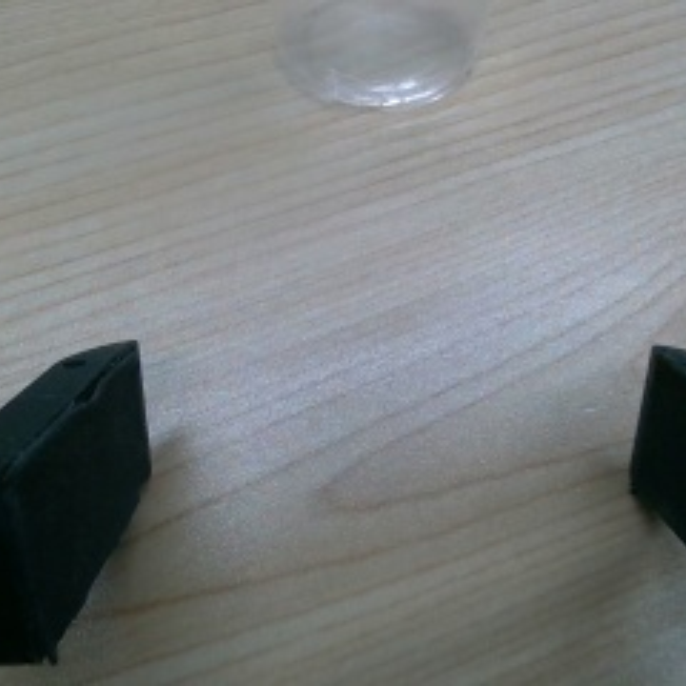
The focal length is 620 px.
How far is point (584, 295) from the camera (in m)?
0.119
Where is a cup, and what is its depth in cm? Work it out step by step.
Location: (370, 52)
Endpoints: (278, 54), (475, 54)
Apparent size = 475 - 278 = 197 px
Real size ~ 4.8 cm
Depth = focal length * real size / apparent size = 620 * 4.8 / 197 = 15.1 cm
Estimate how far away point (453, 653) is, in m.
0.090
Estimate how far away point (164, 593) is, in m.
0.093
